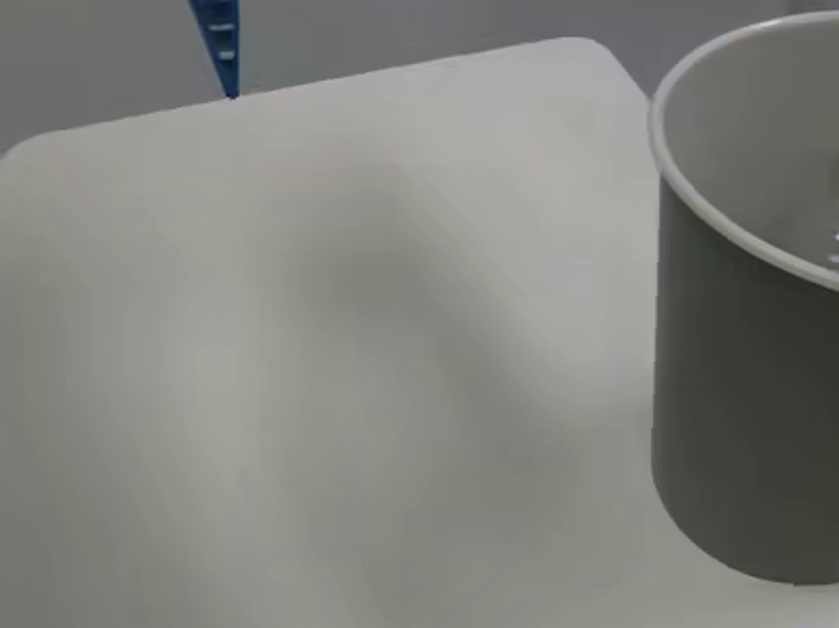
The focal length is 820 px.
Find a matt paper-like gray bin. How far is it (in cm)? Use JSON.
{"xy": [780, 416], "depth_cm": 33.7}
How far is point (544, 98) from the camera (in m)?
0.773
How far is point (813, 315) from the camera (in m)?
0.283
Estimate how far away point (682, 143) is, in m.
0.375
